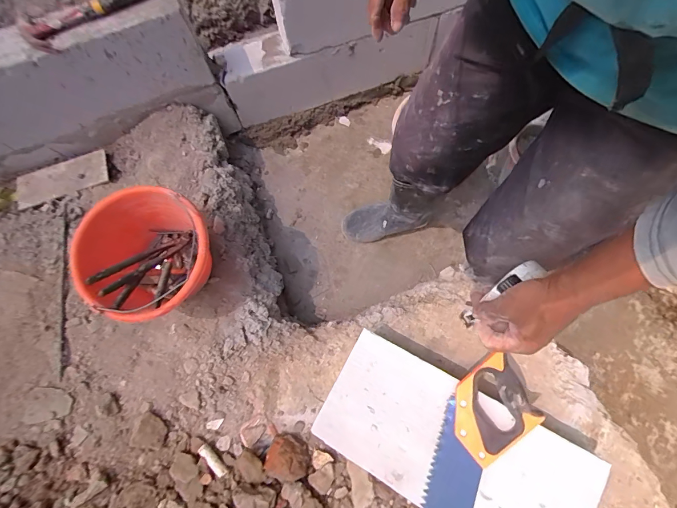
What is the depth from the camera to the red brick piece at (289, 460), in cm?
67.9
